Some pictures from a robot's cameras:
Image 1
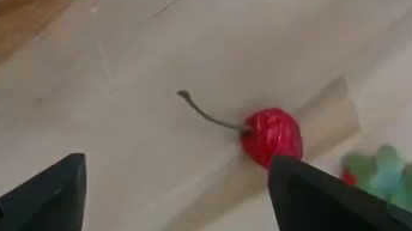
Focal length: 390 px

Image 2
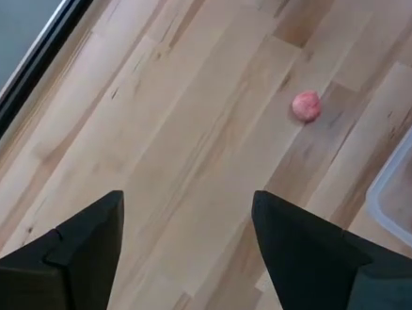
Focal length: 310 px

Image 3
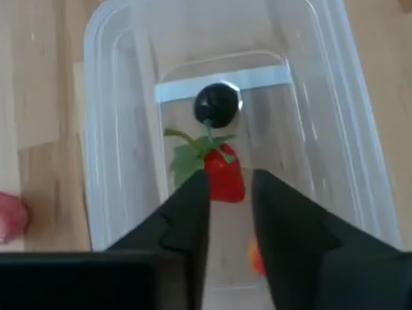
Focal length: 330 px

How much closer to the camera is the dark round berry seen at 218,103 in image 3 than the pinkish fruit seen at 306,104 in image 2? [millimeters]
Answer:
133 mm
